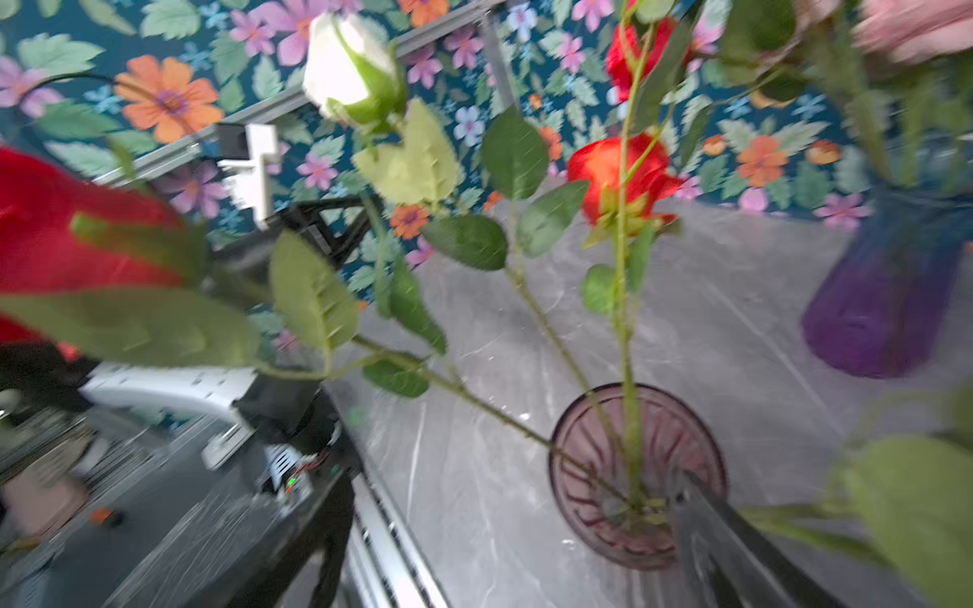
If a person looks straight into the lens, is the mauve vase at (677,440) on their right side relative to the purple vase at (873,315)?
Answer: yes
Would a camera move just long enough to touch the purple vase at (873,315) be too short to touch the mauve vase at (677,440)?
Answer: no
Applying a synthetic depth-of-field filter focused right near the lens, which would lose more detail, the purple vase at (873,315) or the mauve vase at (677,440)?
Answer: the purple vase
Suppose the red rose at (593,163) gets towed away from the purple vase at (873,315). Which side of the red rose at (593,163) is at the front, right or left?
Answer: left
